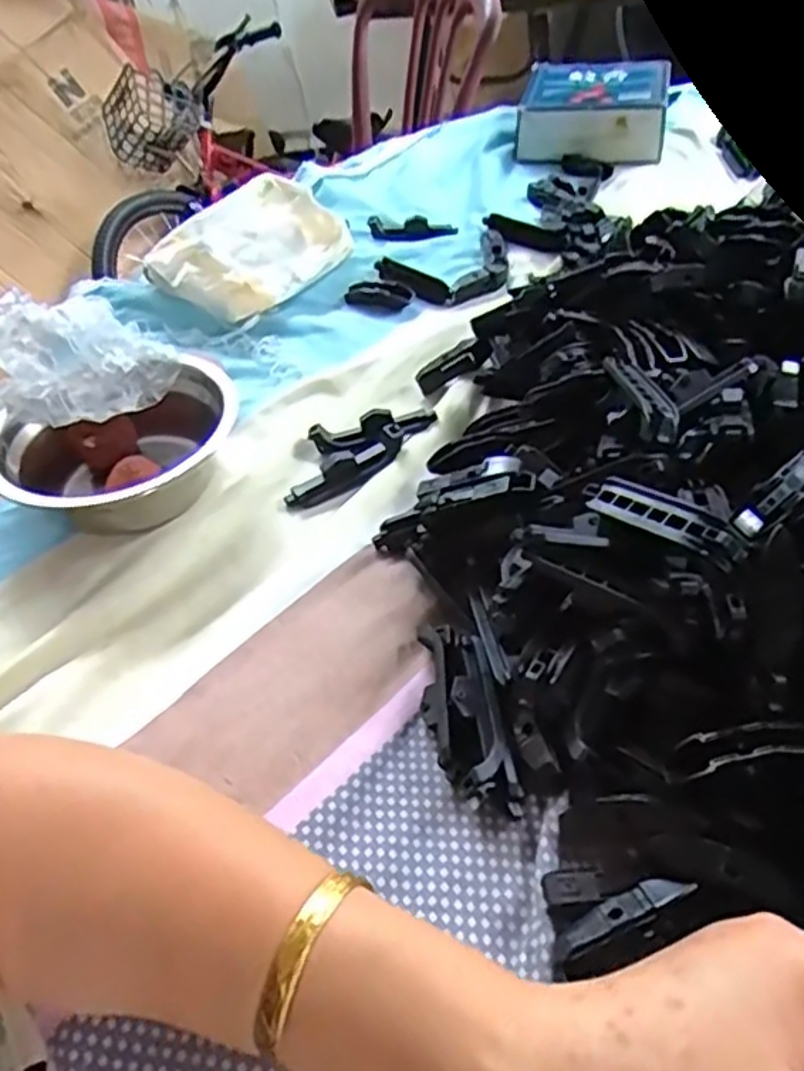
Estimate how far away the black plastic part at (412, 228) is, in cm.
66.7
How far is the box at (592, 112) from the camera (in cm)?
79.6
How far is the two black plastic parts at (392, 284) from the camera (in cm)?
60.0
